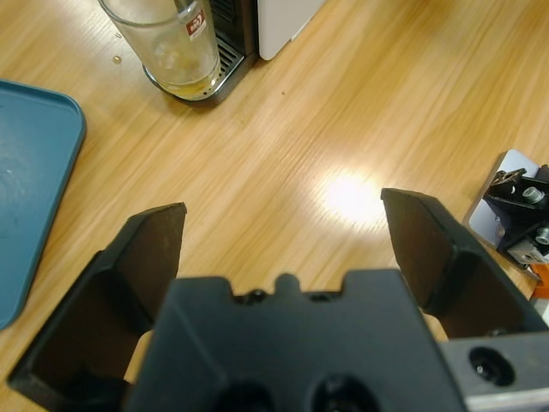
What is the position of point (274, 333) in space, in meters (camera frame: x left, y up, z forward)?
(0.001, -0.021, 0.047)

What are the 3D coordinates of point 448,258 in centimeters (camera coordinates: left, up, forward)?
(-4.9, -1.1, 7.4)

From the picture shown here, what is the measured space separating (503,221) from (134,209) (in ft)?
1.251

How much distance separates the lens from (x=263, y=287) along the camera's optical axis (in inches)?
9.99

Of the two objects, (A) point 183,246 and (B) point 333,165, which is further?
(B) point 333,165

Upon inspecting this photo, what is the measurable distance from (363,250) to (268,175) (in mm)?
126

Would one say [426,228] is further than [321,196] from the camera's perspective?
No

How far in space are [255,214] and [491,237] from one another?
0.818 ft

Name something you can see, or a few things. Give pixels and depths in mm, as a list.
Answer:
- coffee [190,83]: 228 mm

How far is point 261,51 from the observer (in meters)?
0.259

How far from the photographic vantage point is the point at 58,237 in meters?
0.245

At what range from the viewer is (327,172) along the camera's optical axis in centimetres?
27.2

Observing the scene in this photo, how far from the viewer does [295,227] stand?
26.3cm

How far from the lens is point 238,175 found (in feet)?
0.869

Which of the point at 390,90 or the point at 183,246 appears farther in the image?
the point at 390,90

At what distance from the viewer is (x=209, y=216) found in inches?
10.15

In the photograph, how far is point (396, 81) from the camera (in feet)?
0.953
